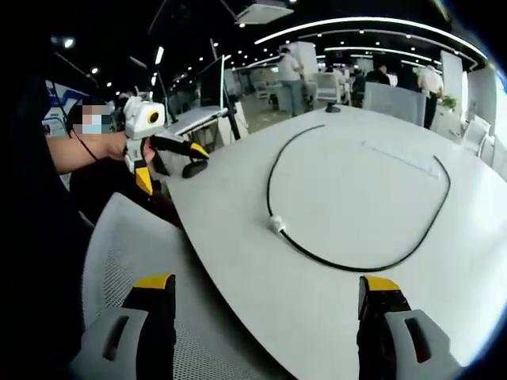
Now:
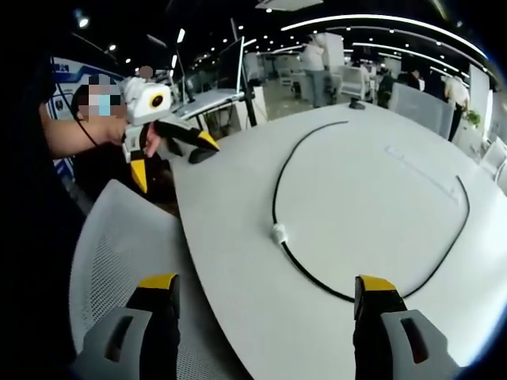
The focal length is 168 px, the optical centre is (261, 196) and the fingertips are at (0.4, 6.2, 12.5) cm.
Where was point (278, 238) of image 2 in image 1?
[277, 227]
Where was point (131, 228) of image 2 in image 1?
[137, 237]
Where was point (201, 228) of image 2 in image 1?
[204, 230]
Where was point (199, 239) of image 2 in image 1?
[203, 242]
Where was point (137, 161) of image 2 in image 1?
[141, 168]
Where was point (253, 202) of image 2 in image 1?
[248, 201]
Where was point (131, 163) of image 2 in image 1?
[136, 170]
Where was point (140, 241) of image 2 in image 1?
[147, 247]
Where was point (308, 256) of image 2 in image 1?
[307, 240]
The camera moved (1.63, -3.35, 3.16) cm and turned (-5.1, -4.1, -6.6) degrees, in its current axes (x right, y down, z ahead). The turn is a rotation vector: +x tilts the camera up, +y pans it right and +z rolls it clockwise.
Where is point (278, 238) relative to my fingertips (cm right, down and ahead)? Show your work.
Match in image 1: (277, 227)
Lens distortion: small
With the camera's turn undone = (277, 227) rotated by (5.1, 4.1, 6.6) degrees = (286, 214)
Shift in y = 214 - 238 = -24 px
Pixels from centre = 214 - 196 = 18 px
Depth = (focal length × move down - pixels from centre × move ahead) / shift = (168 × (-3.35) - 18 × 3.16) / (-24) = (-562.8 - 56.88) / (-24) = -619.68 / (-24) = 25.8 cm
Right of the camera ≈ 2.8 cm
Down from the camera ≈ 6.5 cm
From the fingertips = (right, down, depth) - fingertips = (2.8, 6.5, 25.8) - (0.4, 6.2, 12.5) = (2.4, 0.3, 13.3) cm
Between the fingers? no
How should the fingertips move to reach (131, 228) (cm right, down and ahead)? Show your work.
Match in image 1: (137, 237)
Lens distortion: too large to triangulate
Depth ≈ 23.8 cm
Right of the camera ≈ -23.9 cm
Down from the camera ≈ 5.8 cm
From the fingertips = (right, down, depth) - fingertips = (-23.9, 5.8, 23.8) - (0.4, 6.2, 12.5) = (-24.3, -0.4, 11.3) cm
Between the fingers? no
